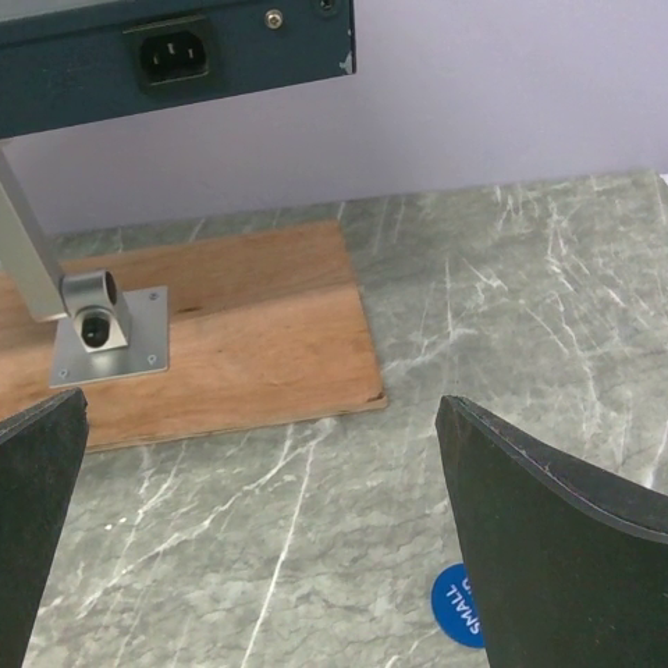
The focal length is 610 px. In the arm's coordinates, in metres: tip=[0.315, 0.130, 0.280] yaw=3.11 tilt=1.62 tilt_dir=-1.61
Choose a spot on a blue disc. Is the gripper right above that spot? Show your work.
Blue disc: pixel (454, 608)
Going straight down, the gripper lands: below the picture
Gap right in the picture ≈ 0.073 m
Gap up in the picture ≈ 0.037 m
Picture right, in the arm's axes = (cos(yaw), sin(yaw)) = (cos(3.11), sin(3.11)) = (-1.000, 0.032)
Picture up, in the arm's axes = (-sin(yaw), cos(yaw)) = (-0.032, -1.000)
Move = gap right × picture right + gap up × picture up = 0.073 × (-1.000, 0.032) + 0.037 × (-0.032, -1.000) = (-0.074, -0.035) m
Target = tip + move = (0.315, 0.130) + (-0.074, -0.035) = (0.241, 0.095) m
Distance to move = √((-0.074)² + (-0.035)²) = 0.082 m
Lined up (within 0.02 m)? 0.082 ≥ 0.02, so no
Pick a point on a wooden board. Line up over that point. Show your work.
Wooden board: pixel (273, 361)
Going straight down, the gripper lands: below the picture
Gap right in the picture ≈ -0.037 m
Gap up in the picture ≈ 0.232 m
Picture right, in the arm's axes = (cos(yaw), sin(yaw)) = (cos(3.11), sin(3.11)) = (-1.000, 0.032)
Picture up, in the arm's axes = (-sin(yaw), cos(yaw)) = (-0.032, -1.000)
Move = gap right × picture right + gap up × picture up = -0.037 × (-1.000, 0.032) + 0.232 × (-0.032, -1.000) = (0.030, -0.233) m
Target = tip + move = (0.315, 0.130) + (0.030, -0.233) = (0.345, -0.103) m
Distance to move = √(0.030² + (-0.233)²) = 0.235 m
Lined up before moving (within 0.02 m)? 0.235 ≥ 0.02, so no
